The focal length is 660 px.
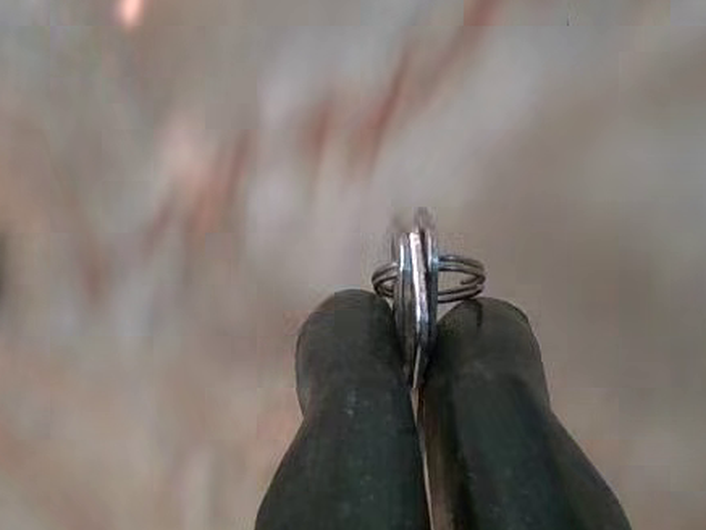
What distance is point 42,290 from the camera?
269mm

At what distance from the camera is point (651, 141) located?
0.560ft

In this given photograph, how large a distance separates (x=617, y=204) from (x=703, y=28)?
0.048 m

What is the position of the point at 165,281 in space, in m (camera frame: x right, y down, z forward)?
(-0.071, 0.007, 0.248)

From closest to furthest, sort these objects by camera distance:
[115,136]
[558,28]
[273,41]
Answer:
[558,28]
[273,41]
[115,136]

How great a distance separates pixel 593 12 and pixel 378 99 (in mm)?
60

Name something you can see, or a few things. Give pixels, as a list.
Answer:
- metal key ring (419, 270)

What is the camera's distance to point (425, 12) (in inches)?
6.80

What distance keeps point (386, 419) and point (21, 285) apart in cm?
24.9

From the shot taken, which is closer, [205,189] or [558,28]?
[558,28]

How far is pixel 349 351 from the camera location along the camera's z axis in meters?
0.080

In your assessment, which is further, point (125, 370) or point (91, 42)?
point (125, 370)

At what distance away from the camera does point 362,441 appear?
62mm

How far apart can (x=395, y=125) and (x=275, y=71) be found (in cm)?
3.8

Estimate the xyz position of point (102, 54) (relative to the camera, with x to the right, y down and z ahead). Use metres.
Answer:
(-0.077, -0.065, 0.207)

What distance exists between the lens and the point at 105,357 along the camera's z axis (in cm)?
28.0

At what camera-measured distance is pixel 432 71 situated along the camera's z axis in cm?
18.0

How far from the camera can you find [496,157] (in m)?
0.186
